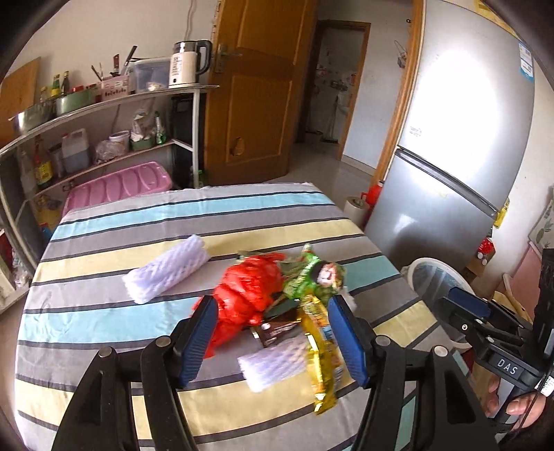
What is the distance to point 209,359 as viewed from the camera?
172mm

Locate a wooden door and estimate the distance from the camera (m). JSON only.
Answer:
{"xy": [256, 87], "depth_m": 1.046}

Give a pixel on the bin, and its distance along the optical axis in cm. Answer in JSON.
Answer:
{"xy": [436, 278], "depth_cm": 41.8}

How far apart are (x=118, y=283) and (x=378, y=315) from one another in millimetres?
330

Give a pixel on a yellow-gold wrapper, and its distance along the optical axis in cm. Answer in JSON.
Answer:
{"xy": [322, 361], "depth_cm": 14.9}

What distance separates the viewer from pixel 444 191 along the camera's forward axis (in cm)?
56.2

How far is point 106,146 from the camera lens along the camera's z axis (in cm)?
75.8

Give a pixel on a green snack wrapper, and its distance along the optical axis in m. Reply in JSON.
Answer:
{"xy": [308, 278], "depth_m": 0.216}

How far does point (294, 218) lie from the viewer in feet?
1.217

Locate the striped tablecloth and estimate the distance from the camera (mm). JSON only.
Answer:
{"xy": [104, 312], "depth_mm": 177}

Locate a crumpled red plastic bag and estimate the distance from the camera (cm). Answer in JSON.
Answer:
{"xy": [249, 291], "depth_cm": 17.2}

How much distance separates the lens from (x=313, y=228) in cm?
35.4

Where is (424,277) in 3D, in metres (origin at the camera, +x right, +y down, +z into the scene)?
(0.369, 0.085, 0.427)

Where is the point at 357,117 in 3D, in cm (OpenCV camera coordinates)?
(98.3, -148.6, 206.5)

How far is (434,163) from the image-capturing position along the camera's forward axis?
555 millimetres

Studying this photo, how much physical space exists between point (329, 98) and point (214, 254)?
12.145 feet

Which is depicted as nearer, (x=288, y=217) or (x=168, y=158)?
(x=288, y=217)

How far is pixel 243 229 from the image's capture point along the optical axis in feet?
1.074

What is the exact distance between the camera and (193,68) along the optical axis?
63.2 cm

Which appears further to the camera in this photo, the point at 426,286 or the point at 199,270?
the point at 426,286

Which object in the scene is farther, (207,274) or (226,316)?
(207,274)

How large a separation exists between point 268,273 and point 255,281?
1.8cm

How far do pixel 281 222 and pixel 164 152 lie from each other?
1.129m
